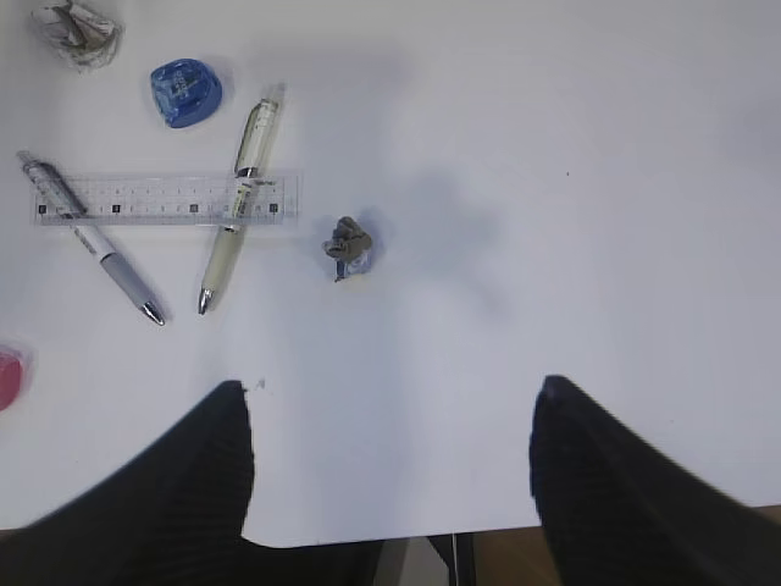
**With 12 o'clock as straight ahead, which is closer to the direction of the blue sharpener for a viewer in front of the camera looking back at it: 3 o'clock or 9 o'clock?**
3 o'clock

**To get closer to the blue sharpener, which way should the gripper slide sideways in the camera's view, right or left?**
Left

